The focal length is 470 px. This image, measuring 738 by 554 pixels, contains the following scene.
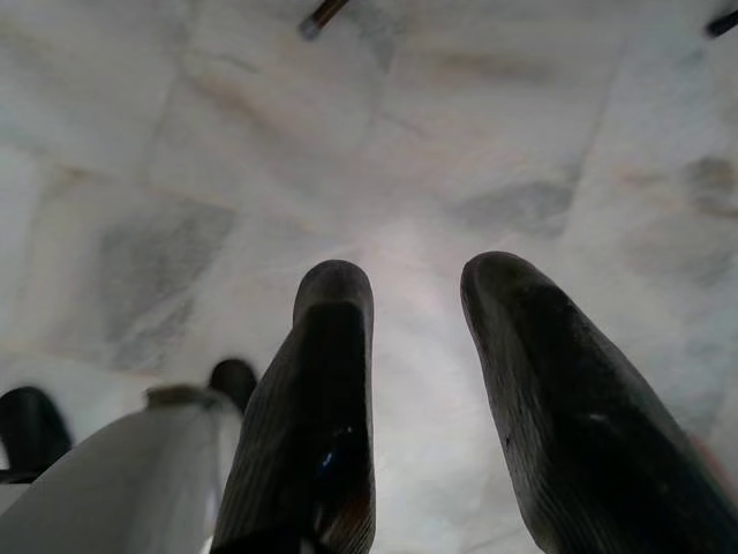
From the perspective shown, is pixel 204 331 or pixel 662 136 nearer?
pixel 204 331

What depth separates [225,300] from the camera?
0.624m

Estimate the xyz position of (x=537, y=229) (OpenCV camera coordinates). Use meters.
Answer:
(0.238, -0.058, 0.663)

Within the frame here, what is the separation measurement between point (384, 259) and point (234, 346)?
23.5cm

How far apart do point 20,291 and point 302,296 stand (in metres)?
0.679

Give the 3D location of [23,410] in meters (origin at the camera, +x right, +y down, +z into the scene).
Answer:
(-0.440, 0.178, 0.590)

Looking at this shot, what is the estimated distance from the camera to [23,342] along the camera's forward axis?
0.608 metres

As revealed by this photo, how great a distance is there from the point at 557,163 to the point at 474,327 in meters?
0.653

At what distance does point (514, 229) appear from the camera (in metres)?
0.658

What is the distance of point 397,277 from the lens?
644 mm

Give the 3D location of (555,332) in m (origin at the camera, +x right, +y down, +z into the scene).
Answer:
(0.026, 0.009, 0.066)

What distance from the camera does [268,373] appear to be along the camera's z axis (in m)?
0.072

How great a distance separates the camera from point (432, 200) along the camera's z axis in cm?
64.8

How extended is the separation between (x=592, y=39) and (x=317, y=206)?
0.519 meters

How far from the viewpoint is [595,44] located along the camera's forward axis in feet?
2.426

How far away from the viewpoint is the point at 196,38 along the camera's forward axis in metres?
0.621

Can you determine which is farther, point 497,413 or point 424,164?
point 424,164

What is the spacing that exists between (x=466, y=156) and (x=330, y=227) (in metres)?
0.215

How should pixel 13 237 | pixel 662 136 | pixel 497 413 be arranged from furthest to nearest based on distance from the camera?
pixel 662 136, pixel 13 237, pixel 497 413

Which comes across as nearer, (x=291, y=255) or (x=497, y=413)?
(x=497, y=413)

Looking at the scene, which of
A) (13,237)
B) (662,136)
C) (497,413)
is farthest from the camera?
(662,136)

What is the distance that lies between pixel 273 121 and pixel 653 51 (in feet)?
2.059

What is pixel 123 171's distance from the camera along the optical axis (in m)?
0.612
